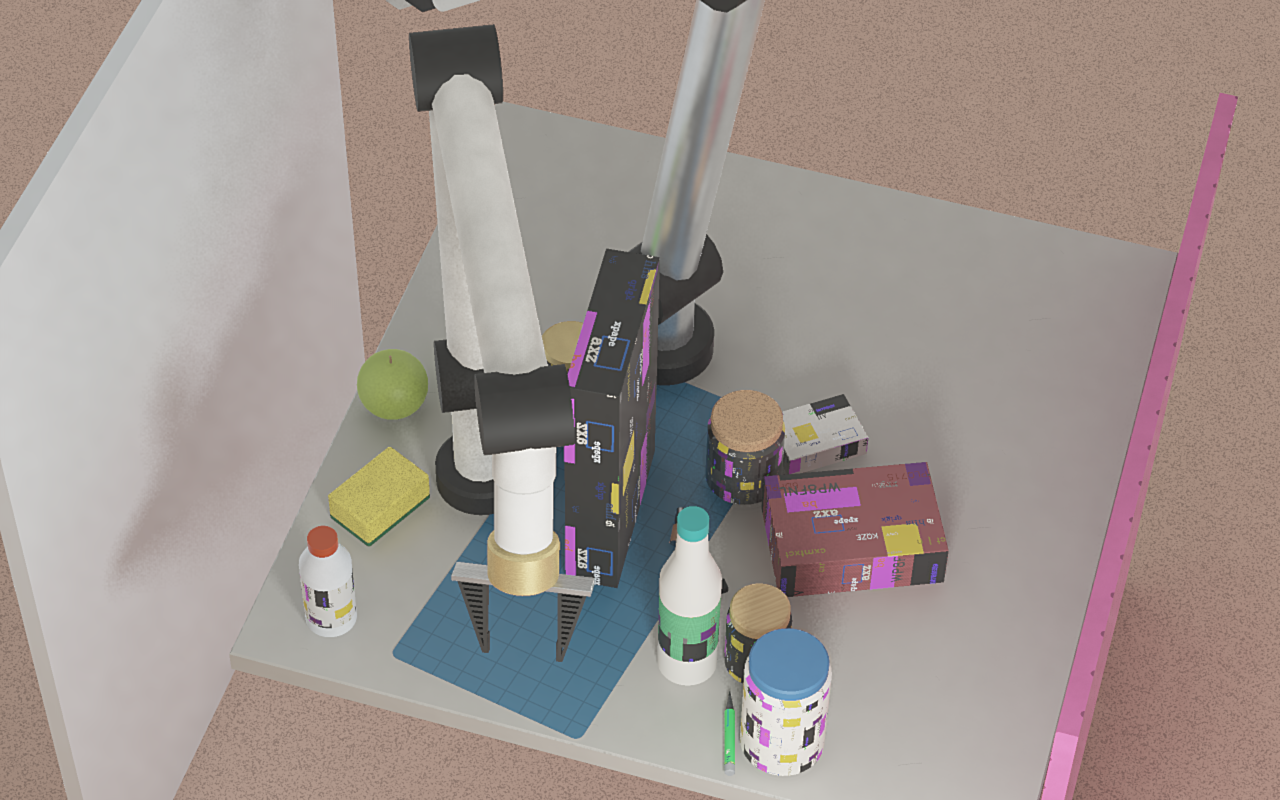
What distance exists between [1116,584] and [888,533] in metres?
0.327

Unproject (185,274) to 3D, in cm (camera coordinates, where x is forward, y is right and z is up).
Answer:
(317.0, -48.9, 13.5)

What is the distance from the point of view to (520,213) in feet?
10.976

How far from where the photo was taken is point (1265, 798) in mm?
3583

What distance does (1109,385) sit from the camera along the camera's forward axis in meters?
3.190

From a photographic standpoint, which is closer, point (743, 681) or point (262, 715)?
point (743, 681)

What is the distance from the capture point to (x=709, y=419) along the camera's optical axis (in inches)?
119.84

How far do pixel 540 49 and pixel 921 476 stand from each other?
1576 mm

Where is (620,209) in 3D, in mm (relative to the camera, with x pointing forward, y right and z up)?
(3352, -22, 217)

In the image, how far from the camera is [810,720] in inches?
109.97

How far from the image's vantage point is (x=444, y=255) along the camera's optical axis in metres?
2.855

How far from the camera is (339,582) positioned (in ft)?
9.515

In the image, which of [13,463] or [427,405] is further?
[427,405]

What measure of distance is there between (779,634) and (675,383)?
459 mm

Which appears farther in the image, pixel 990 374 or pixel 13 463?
pixel 990 374

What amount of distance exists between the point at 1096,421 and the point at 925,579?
0.970 feet

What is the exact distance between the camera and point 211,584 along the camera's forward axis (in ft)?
11.521
